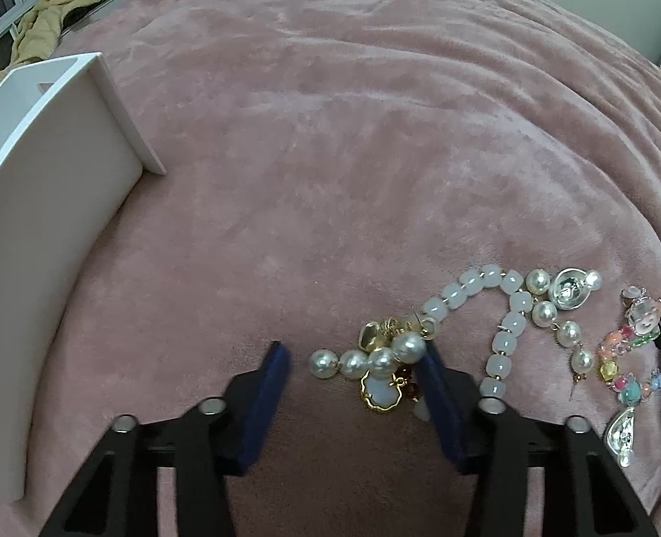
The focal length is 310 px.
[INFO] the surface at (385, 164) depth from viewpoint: 146 mm
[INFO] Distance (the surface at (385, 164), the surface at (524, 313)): 96 mm
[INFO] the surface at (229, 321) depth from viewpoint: 125 mm
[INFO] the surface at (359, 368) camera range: 110 mm
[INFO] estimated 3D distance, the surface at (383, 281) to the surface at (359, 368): 36 mm
